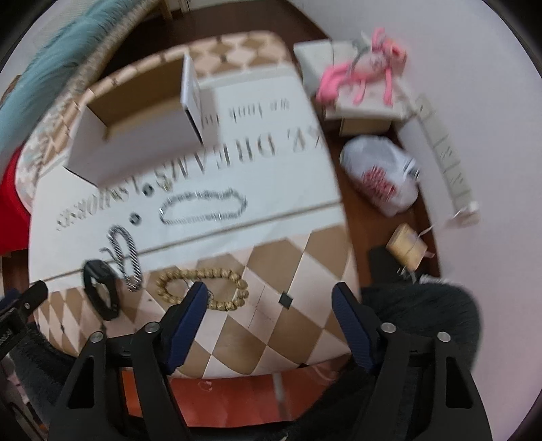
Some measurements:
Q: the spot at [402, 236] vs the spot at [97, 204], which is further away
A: the spot at [402, 236]
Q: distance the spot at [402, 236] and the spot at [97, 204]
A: 0.758 m
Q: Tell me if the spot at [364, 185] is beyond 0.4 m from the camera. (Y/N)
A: Y
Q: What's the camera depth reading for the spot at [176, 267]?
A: 0.205 m
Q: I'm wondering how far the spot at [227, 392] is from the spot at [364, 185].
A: 0.817 m
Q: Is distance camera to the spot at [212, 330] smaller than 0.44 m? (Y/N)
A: Y
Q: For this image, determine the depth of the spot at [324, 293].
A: 0.203 m
